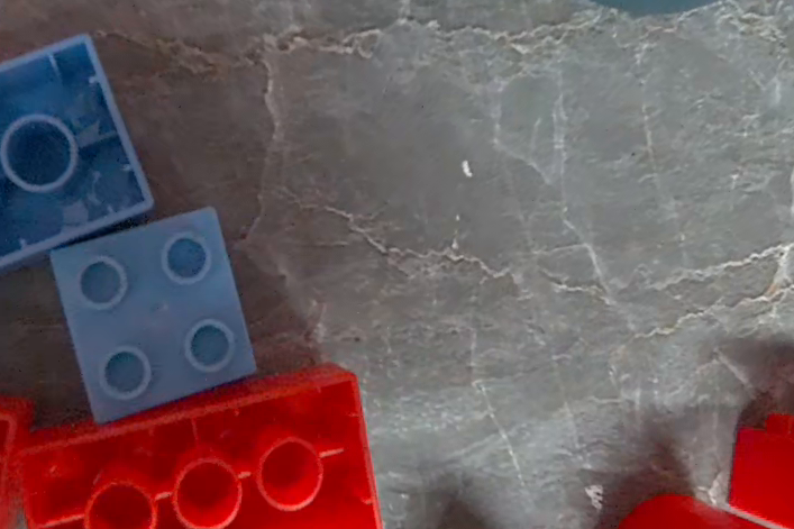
Q1. Suppose the image is mirrored across its horizontal midline. Is the pale square then right or left of centre?
A1. left

Q2. If the pale square were shoved to the right across the picture, would it head toward the edge or the middle?
A2. the middle

